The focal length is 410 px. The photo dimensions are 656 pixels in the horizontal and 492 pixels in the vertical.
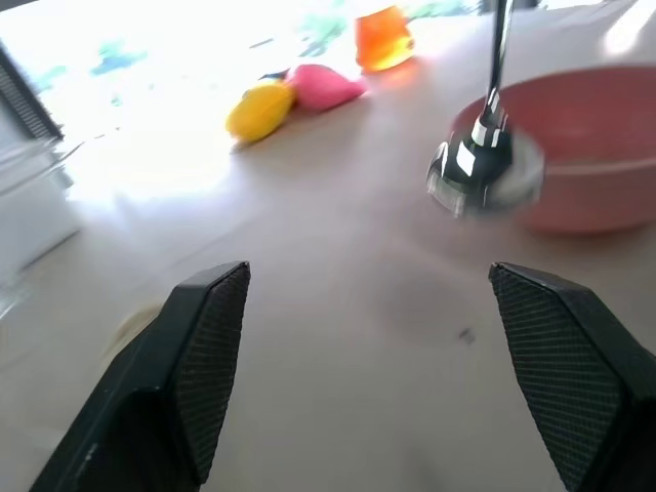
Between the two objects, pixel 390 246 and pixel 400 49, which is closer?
pixel 390 246

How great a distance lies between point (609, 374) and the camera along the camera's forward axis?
6.1 centimetres

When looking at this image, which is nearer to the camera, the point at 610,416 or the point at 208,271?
the point at 610,416

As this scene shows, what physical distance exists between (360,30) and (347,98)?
0.353ft

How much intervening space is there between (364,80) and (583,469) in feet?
1.989

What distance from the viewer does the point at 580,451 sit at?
67 millimetres

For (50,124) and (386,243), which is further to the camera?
(50,124)

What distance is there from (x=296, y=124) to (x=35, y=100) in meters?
0.475

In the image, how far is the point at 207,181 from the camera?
45.8 cm

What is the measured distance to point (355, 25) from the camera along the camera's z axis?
56.1 cm

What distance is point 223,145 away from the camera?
1.741 feet

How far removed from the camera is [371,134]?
42.9cm

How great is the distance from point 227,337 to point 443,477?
90 mm

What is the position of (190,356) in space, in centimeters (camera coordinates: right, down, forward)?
(-2.2, 1.7, 6.4)

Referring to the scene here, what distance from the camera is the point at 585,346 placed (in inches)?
2.63

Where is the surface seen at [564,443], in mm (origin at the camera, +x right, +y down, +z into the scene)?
(41, 35, 72)

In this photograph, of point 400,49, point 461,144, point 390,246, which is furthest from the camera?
point 400,49

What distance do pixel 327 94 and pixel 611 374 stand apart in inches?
19.96

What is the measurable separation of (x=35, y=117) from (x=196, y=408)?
0.813 meters

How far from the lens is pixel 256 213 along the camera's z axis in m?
0.359

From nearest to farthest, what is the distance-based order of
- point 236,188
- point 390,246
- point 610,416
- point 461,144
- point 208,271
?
point 610,416 → point 208,271 → point 461,144 → point 390,246 → point 236,188

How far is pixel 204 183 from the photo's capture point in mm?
455

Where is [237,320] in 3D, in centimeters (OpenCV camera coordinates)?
(-2.1, 1.7, 9.3)
